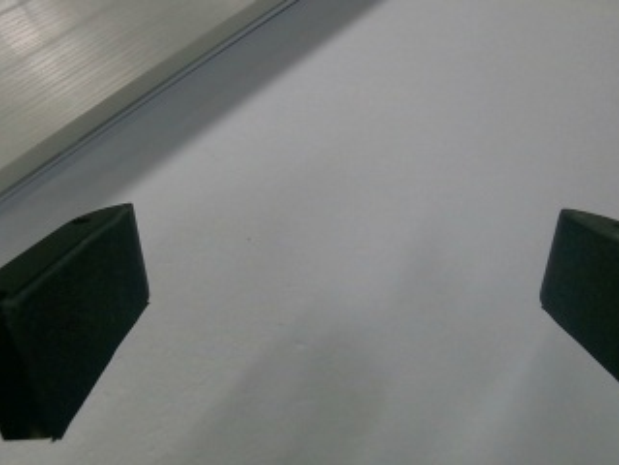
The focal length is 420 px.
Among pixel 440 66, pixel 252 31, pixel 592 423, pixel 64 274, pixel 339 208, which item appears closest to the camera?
pixel 64 274

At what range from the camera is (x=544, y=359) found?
0.133 m

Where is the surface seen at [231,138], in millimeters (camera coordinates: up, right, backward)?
(44, -36, -197)

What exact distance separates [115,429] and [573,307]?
134 millimetres

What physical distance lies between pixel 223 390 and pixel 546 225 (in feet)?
0.435

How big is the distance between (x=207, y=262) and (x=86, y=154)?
0.090m

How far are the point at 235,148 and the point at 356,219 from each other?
0.222 ft

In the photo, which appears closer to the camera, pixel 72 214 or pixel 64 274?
pixel 64 274

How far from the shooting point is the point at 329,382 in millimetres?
135

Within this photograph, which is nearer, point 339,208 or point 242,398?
point 242,398

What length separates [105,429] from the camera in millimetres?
133

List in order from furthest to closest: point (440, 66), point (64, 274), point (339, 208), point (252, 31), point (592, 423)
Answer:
point (252, 31) > point (440, 66) > point (339, 208) > point (592, 423) > point (64, 274)

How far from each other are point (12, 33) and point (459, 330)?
27.4cm

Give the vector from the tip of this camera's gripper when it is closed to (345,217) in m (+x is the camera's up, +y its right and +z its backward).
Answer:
(0.008, 0.003, -0.057)

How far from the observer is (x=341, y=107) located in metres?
0.202

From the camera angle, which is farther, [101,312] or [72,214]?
[72,214]

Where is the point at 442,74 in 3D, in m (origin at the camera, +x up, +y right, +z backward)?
(0.079, 0.066, -0.208)

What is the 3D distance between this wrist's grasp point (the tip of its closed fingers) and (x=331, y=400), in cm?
5.5

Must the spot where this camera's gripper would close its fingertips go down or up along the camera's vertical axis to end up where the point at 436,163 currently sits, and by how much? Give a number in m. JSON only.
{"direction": "up", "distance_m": 0.031}

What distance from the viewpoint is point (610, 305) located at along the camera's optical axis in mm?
75

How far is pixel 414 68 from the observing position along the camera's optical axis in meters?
0.212

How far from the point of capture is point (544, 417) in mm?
125

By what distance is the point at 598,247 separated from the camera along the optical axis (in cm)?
7.7

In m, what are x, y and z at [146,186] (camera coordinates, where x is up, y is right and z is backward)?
(0.020, -0.072, -0.185)

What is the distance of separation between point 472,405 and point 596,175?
111 millimetres

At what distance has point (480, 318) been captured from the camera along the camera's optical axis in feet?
0.466

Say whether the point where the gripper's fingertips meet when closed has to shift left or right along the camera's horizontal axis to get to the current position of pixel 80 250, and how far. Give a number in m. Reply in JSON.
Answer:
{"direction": "left", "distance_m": 0.052}
